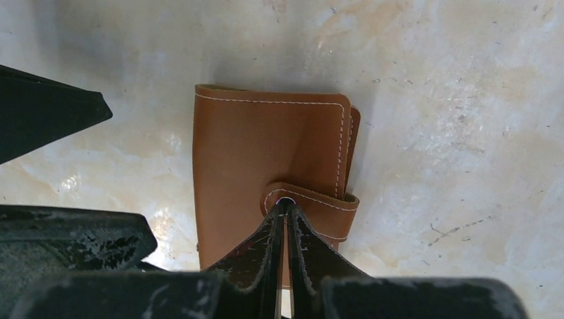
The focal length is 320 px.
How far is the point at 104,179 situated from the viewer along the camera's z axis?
0.194 metres

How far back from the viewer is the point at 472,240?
0.157 m

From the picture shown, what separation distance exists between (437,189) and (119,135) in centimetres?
17.0

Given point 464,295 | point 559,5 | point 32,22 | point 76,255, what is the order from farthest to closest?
point 32,22 > point 559,5 > point 76,255 > point 464,295

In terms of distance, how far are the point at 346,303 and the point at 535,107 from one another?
0.484ft

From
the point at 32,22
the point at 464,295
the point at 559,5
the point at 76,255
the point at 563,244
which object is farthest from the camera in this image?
the point at 32,22

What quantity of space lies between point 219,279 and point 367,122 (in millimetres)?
129

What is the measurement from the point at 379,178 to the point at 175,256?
0.436 ft

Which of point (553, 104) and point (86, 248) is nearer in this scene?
point (86, 248)

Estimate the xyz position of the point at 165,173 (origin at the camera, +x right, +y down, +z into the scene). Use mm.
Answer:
(-65, 8, 183)

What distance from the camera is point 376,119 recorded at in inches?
5.84

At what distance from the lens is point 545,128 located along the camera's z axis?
0.439ft

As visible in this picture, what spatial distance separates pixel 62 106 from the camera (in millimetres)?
144

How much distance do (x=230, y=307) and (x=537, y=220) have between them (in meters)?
0.171

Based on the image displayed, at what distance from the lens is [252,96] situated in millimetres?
141

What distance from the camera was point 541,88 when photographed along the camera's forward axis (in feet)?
0.424

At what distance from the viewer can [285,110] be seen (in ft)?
0.451

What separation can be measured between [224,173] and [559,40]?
151 mm

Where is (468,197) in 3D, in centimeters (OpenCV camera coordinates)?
(9.0, 1.8, 15.1)

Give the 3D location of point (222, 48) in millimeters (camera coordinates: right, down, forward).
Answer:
(-27, -52, 153)

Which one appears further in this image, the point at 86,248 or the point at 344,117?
the point at 344,117

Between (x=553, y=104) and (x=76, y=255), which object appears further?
(x=553, y=104)

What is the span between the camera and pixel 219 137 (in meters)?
0.150
